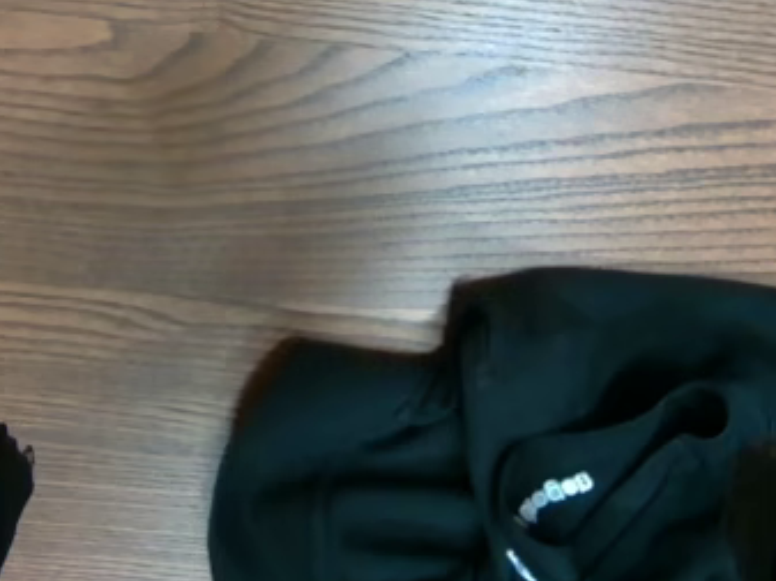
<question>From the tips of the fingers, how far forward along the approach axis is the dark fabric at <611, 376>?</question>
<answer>20.0 centimetres</answer>
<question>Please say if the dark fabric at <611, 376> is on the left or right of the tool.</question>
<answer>Right</answer>
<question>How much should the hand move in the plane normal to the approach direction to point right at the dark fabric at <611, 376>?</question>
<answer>Right by 10.8 centimetres and down by 15.1 centimetres</answer>
